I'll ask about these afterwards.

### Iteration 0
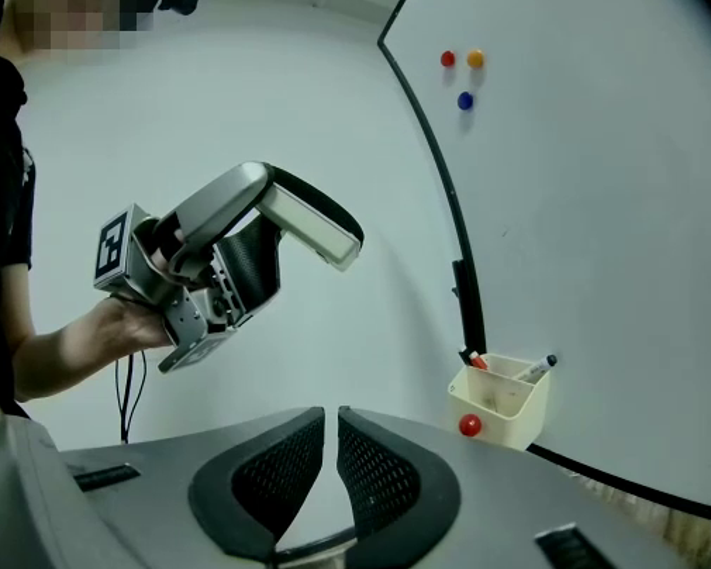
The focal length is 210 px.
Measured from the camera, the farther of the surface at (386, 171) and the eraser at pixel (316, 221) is the surface at (386, 171).
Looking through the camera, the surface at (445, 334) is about 940 mm away.
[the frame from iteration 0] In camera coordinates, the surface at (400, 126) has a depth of 1004 mm.

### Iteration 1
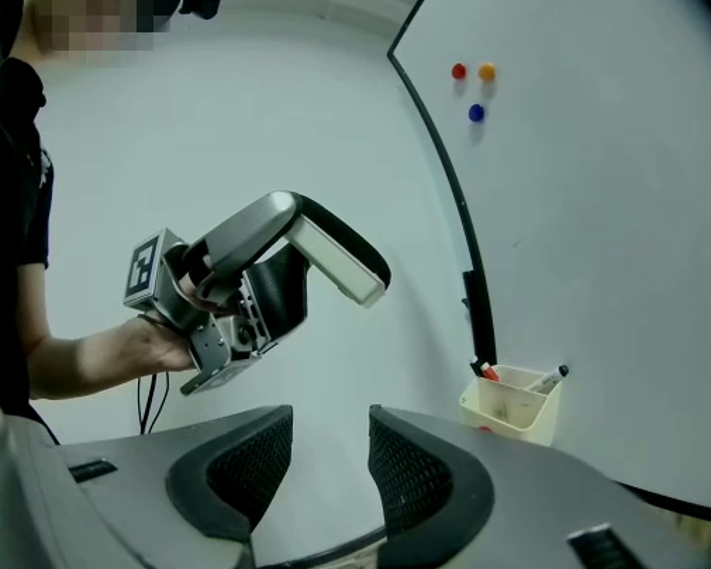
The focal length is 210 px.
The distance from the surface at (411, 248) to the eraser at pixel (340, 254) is 815 mm.
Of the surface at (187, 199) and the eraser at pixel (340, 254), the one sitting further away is the surface at (187, 199).
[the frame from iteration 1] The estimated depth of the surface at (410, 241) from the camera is 906 mm.
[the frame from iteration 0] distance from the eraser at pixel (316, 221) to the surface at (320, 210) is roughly 9 mm
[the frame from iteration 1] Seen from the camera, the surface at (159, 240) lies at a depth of 136 mm.
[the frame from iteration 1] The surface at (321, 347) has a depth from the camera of 673 mm.
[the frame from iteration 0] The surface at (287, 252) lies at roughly 680 mm from the camera.
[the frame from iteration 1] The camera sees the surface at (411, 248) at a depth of 902 mm.
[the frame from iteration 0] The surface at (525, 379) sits 244 mm from the camera.
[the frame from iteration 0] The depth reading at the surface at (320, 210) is 141 mm.
